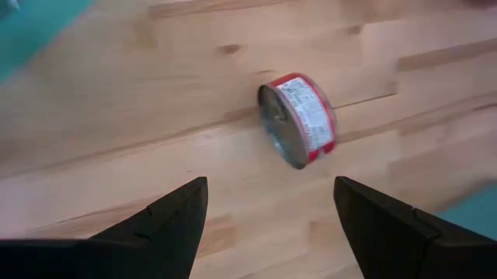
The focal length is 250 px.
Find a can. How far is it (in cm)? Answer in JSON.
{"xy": [297, 115], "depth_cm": 19.4}
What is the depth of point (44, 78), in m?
0.211
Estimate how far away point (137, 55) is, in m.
0.226
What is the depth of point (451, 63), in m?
0.329
